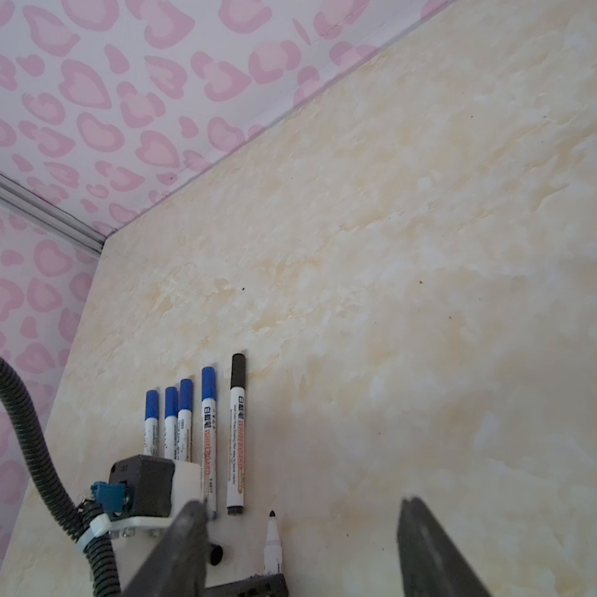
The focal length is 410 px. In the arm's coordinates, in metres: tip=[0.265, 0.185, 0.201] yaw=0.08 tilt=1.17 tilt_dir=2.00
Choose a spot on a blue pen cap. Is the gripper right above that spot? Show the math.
Blue pen cap: at (188, 383)
Where the gripper would land: (520, 553)
Gap right in the picture ≈ -0.296 m
Gap up in the picture ≈ 0.159 m
Picture right, in the arm's axes = (cos(yaw), sin(yaw)) = (cos(0.08), sin(0.08)) = (0.997, 0.080)
Picture up, in the arm's axes = (-sin(yaw), cos(yaw)) = (-0.080, 0.997)
Move = gap right · picture right + gap up · picture up = -0.296 · (0.997, 0.080) + 0.159 · (-0.080, 0.997) = (-0.308, 0.135) m
New position = tip + move = (0.265, 0.185) + (-0.308, 0.135) = (-0.043, 0.320) m
Length of the move = √((-0.308)² + 0.135²) = 0.336 m
Lined up (within 0.02 m)? 0.336 ≥ 0.02, so no
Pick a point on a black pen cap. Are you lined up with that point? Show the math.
Black pen cap: at (236, 360)
Where the gripper would land: (520, 553)
Gap right in the picture ≈ -0.221 m
Gap up in the picture ≈ 0.163 m
Picture right, in the arm's axes = (cos(yaw), sin(yaw)) = (cos(0.08), sin(0.08)) = (0.997, 0.080)
Picture up, in the arm's axes = (-sin(yaw), cos(yaw)) = (-0.080, 0.997)
Move = gap right · picture right + gap up · picture up = -0.221 · (0.997, 0.080) + 0.163 · (-0.080, 0.997) = (-0.233, 0.145) m
New position = tip + move = (0.265, 0.185) + (-0.233, 0.145) = (0.032, 0.330) m
Length of the move = √((-0.233)² + 0.145²) = 0.274 m
Lined up (within 0.02 m)? 0.274 ≥ 0.02, so no
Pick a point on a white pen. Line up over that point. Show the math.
White pen: at (273, 552)
Where the gripper would land: (520, 553)
Gap right in the picture ≈ -0.170 m
Gap up in the picture ≈ 0.006 m
Picture right, in the arm's axes = (cos(yaw), sin(yaw)) = (cos(0.08), sin(0.08)) = (0.997, 0.080)
Picture up, in the arm's axes = (-sin(yaw), cos(yaw)) = (-0.080, 0.997)
Move = gap right · picture right + gap up · picture up = -0.170 · (0.997, 0.080) + 0.006 · (-0.080, 0.997) = (-0.170, -0.008) m
New position = tip + move = (0.265, 0.185) + (-0.170, -0.008) = (0.095, 0.177) m
Length of the move = √((-0.170)² + (-0.008)²) = 0.170 m
Lined up before moving (within 0.02 m)? 0.170 ≥ 0.02, so no
